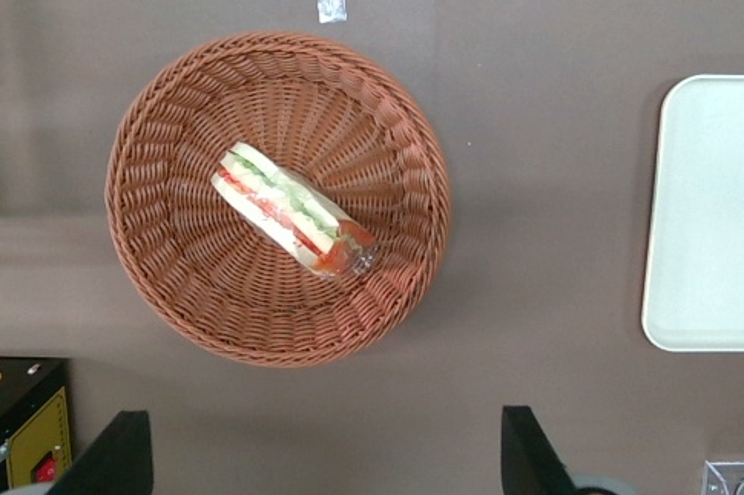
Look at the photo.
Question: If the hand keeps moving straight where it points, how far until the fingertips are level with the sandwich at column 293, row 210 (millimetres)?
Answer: 307 millimetres forward.

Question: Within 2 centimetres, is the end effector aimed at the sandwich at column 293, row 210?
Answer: No

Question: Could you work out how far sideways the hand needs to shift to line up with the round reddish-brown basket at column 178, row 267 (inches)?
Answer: Maybe 6.4 inches to the left.

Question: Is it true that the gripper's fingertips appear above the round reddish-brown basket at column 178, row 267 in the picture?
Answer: No.

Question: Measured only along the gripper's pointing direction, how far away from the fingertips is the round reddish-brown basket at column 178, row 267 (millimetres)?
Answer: Approximately 386 millimetres.

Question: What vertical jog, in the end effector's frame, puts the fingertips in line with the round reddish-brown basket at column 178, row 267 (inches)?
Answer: It's 3.0 inches down.

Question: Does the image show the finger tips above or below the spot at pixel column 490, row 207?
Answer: The finger tips appear below the spot at pixel column 490, row 207 in the image.

